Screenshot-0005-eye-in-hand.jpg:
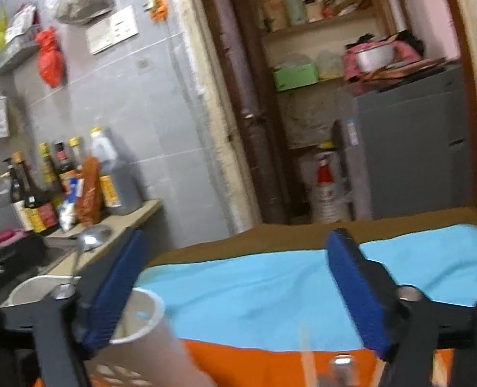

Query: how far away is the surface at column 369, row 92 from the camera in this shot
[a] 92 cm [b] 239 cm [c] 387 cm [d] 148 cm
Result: a
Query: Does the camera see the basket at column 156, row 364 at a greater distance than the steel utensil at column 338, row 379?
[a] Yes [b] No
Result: b
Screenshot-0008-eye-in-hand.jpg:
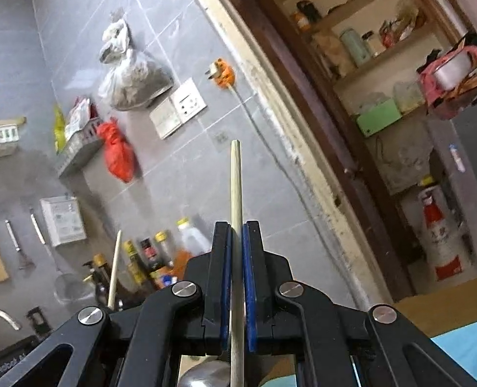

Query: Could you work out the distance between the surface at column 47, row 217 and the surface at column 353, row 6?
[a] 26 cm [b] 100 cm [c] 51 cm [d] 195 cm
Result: d
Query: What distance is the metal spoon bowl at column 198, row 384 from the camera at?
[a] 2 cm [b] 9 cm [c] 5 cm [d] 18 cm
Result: d
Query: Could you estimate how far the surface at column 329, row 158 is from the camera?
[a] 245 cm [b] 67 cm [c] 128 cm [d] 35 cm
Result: b
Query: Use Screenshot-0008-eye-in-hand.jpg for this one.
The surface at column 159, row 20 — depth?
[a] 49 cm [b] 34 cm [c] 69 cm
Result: c
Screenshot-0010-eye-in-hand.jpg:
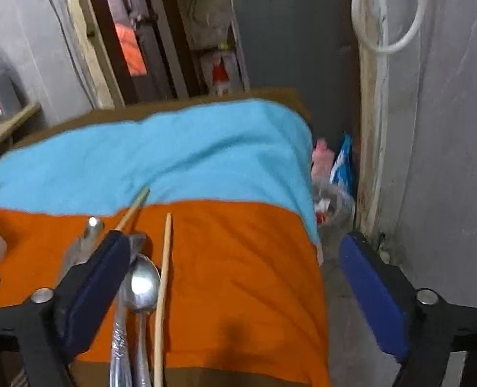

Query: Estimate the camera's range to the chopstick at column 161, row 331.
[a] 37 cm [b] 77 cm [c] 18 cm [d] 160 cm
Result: c
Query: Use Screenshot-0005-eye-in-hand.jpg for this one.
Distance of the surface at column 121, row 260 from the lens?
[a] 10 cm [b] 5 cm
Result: a
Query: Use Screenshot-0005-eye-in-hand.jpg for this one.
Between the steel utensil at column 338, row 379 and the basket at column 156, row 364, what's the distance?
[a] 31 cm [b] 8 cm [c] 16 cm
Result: c
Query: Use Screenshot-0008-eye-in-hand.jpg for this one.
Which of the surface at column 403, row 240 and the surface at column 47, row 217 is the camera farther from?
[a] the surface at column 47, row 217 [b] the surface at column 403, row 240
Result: b
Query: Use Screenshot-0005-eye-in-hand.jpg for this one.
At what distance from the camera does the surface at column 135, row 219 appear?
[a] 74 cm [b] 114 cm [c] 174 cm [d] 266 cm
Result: a
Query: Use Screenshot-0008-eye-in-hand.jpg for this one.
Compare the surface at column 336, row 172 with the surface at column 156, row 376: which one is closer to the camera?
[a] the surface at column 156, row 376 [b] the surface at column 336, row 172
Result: a
